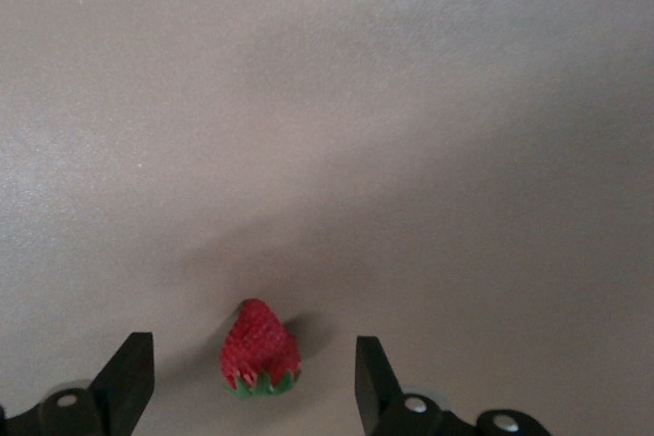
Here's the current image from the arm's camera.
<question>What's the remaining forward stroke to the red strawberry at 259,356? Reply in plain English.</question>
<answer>Along the tool axis, the red strawberry at 259,356 sits beyond the tool tip by 0.9 cm.</answer>
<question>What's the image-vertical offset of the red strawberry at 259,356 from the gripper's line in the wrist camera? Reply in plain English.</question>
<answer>From the hand camera's perspective, the red strawberry at 259,356 is offset from the gripper centerline by 0.1 cm up.</answer>
